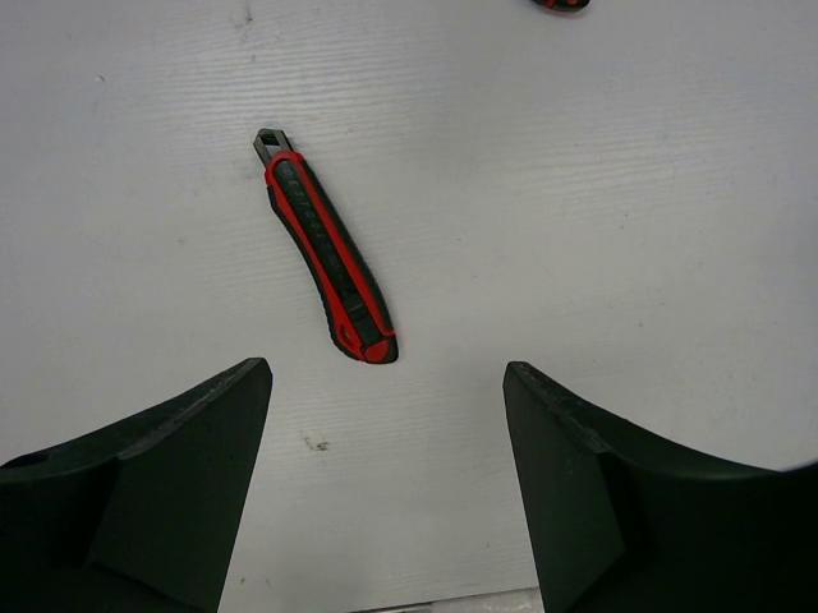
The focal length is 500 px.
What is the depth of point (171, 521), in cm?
9.0
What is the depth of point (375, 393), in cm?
33.7
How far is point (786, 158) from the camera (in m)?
0.314
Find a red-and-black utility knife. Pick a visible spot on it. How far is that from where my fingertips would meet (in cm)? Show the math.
Where the fingertips would meet: pixel (385, 371), depth ≈ 14.9 cm
Red-and-black utility knife: pixel (362, 331), depth ≈ 31.0 cm
Forward = object depth - fingertip depth = 31.0 - 14.9 = 16.1 cm
Right of the fingertips ≈ -2.0 cm
Down from the fingertips ≈ -0.6 cm
Straight-line distance = √(forward² + right² + down²) = √(16.1² + (-2.0)² + (-0.6)²) = 16.2 cm
